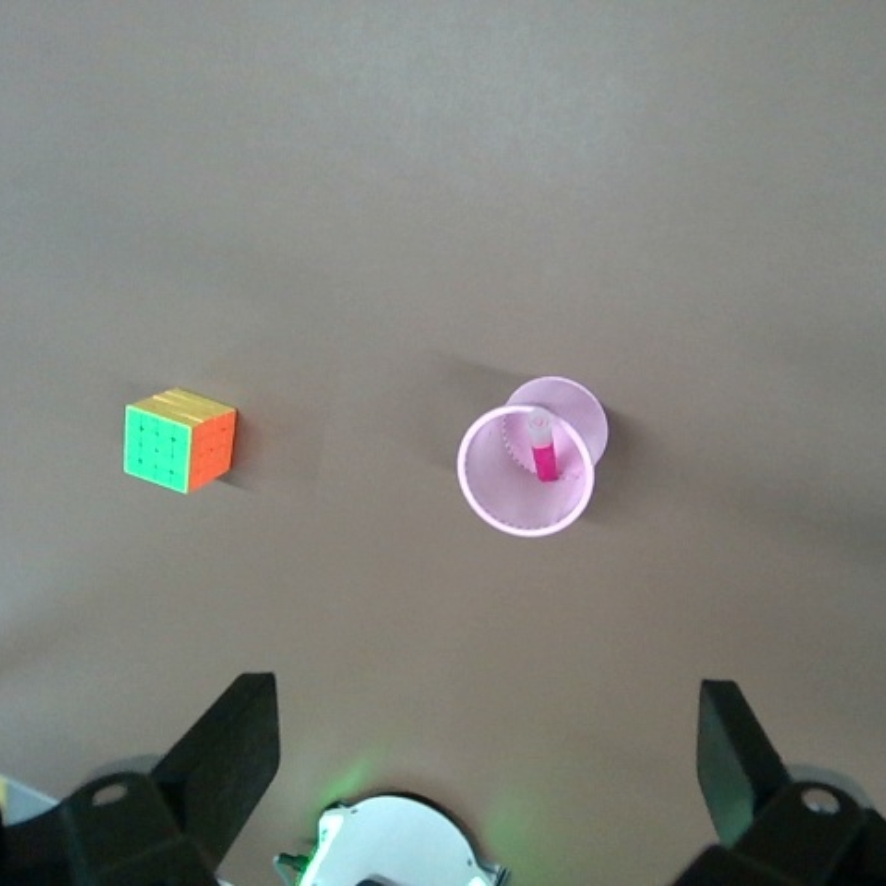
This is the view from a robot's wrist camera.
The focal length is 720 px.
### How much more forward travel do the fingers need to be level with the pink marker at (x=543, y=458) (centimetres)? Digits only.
34.0

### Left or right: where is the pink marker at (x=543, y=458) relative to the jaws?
right

